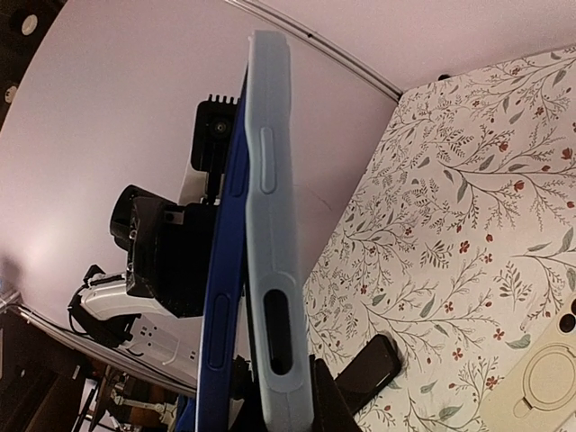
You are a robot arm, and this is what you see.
Input: Work out whether point 454,247 or point 116,196 is the more distant one.
(1) point 454,247
(2) point 116,196
Output: 2
Input: Depth order question: does point 531,69 come after point 381,107 going away from the camera?
(1) No
(2) Yes
Output: 1
Input: Figure out whether point 287,387 or point 431,120 is nearer the camera.
(1) point 431,120
(2) point 287,387
Output: 2
Input: Point 171,92 — depth?
(1) 12.4 inches
(2) 25.7 inches
(3) 53.3 inches
(4) 110.4 inches
Output: 2
Input: Point 381,107 to point 287,387, how far?
(1) 32.6 inches
(2) 18.4 inches
Output: 1
Input: Let me check the distance from point 171,92 to point 454,247.
(1) 16.3 inches
(2) 10.2 inches
(3) 26.1 inches
Output: 3
Input: Length of the straight line joining point 531,69 and point 116,196?
(1) 34.0 inches
(2) 111.4 inches
(3) 201.6 inches
(4) 61.6 inches
Output: 1
